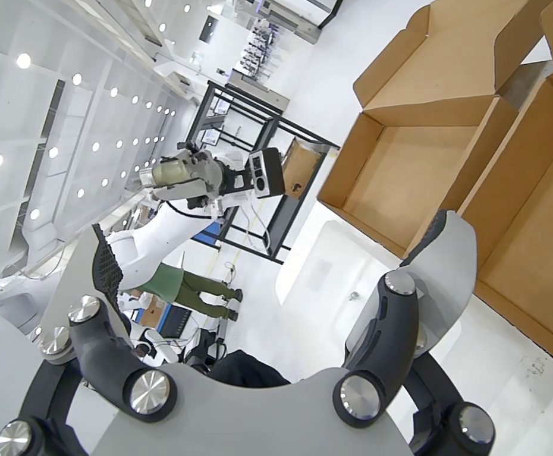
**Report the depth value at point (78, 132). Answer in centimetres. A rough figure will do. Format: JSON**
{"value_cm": 432}

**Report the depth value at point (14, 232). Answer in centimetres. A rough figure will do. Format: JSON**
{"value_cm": 404}

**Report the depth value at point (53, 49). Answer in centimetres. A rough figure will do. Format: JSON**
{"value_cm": 332}

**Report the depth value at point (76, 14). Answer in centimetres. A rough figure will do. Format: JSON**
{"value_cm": 341}

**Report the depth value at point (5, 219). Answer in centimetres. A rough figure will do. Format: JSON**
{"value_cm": 371}

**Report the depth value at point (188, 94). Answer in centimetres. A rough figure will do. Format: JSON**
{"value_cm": 554}

